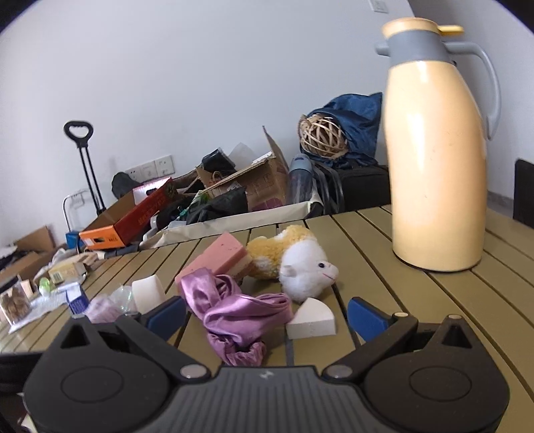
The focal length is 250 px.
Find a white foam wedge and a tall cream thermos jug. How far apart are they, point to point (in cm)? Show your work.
White foam wedge: pixel (310, 320), depth ≈ 21.2 cm
Tall cream thermos jug: pixel (437, 160), depth ≈ 21.3 cm
Gap in the image plane ≈ 21.4 cm
Depth gap = 21.3 - 21.2 = 0.1 cm
Distance = √(gap in the image plane² + depth gap²) = √(21.4² + 0.1²) = 21.4 cm
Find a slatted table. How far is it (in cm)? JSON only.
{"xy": [433, 300], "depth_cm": 21.3}
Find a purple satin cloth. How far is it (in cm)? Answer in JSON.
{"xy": [240, 313], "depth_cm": 19.6}
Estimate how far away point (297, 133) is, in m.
1.010
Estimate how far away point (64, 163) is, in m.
0.996
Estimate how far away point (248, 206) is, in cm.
70.2
